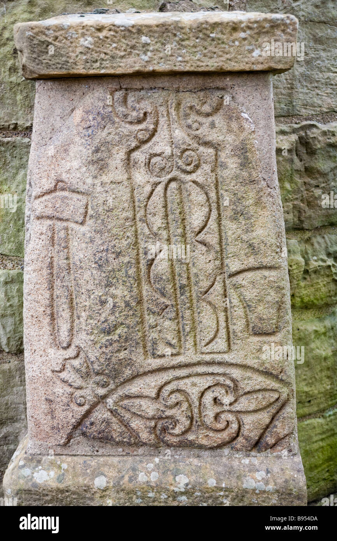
1. What is the distance between the camera and point x=156, y=162?
1.45m
2. In terms of distance to the camera, which is greater: point x=304, y=186 or the flat stone slab on top near x=152, y=44?
Point x=304, y=186
3. does the camera sit more than 3m from point x=17, y=14
(Y/N)
N
4. Depth reading at point x=271, y=345?
1.49m
